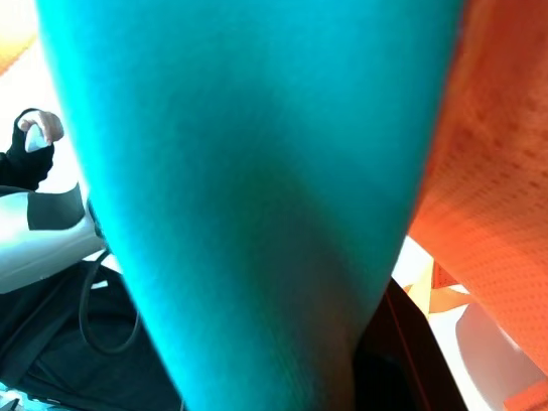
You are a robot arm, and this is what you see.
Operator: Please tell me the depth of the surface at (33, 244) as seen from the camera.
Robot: Around 10.0 in.
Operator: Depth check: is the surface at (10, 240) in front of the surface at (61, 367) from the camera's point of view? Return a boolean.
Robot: True
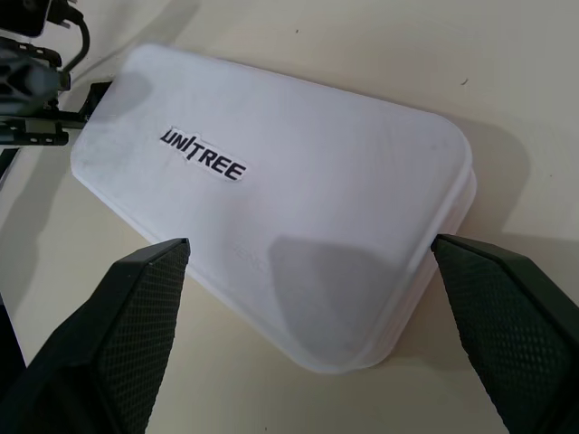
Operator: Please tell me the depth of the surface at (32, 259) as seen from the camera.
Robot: Around 10.9 in.
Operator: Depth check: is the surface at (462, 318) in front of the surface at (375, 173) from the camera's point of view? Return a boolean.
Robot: True
